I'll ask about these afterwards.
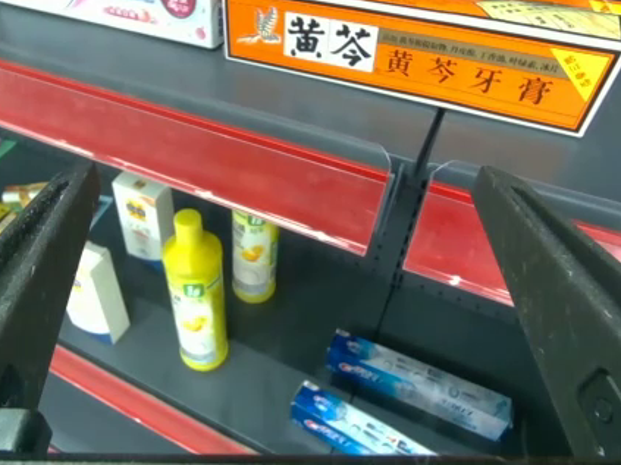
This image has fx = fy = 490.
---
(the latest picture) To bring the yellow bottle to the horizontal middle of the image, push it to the right.
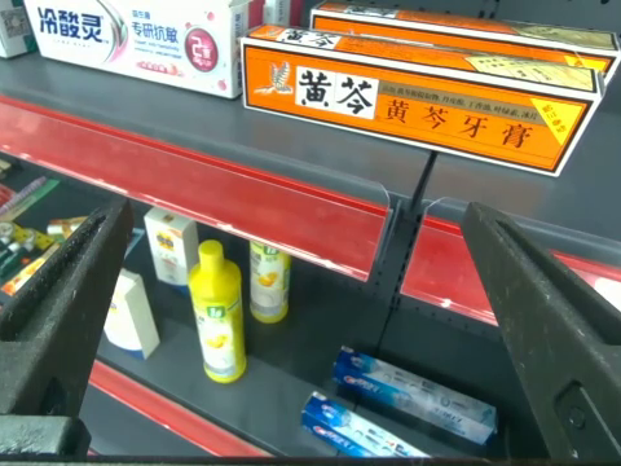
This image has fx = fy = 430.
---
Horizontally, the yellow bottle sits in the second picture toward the left.
